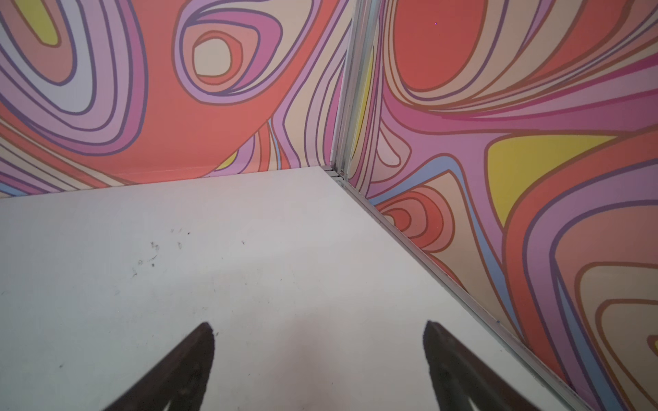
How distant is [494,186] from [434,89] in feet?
0.50

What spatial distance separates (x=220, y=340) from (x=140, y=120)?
0.35 meters

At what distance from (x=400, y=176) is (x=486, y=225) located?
0.508ft

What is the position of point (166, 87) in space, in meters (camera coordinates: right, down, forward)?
(-0.234, -0.173, 0.362)

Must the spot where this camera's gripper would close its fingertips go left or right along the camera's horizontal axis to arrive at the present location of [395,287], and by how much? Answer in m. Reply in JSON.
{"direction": "right", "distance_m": 0.093}

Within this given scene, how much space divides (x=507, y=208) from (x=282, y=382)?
0.955ft

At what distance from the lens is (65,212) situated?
30.3 centimetres

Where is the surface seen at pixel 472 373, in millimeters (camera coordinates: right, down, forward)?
(45, 45, 66)

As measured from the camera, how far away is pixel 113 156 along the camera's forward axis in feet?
1.23

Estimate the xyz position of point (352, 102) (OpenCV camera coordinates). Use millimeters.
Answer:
(76, -200, 478)

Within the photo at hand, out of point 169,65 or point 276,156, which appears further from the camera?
point 276,156

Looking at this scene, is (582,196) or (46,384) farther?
(582,196)

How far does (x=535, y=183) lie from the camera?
24.0 cm

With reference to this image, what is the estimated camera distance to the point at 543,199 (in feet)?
0.78

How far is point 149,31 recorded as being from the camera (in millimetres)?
326

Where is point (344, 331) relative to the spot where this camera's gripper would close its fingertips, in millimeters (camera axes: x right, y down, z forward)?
(29, 61, 123)

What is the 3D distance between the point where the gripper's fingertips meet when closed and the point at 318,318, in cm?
14.0

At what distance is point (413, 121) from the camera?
1.210 ft

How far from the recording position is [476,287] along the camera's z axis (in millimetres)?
311

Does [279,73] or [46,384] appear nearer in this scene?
[46,384]

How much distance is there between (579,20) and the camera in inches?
7.86

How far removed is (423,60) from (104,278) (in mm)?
472

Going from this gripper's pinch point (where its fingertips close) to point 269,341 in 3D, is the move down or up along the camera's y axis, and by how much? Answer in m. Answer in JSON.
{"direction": "down", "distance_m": 0.062}

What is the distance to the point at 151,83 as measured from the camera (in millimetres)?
353

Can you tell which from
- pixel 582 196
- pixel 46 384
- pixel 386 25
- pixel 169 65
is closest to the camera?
pixel 46 384

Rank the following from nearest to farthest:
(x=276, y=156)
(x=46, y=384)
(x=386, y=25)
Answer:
(x=46, y=384), (x=386, y=25), (x=276, y=156)

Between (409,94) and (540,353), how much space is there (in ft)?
1.17
